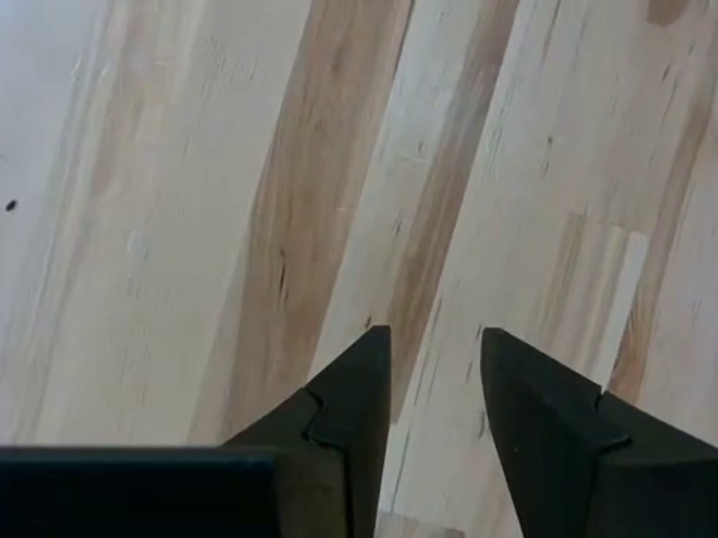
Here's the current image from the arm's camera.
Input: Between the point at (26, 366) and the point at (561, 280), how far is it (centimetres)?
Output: Roughly 24.3 cm in a straight line.
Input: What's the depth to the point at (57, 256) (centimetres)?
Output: Maybe 22.2 cm.
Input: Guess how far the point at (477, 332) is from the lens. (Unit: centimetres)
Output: Depth: 21.7 cm.
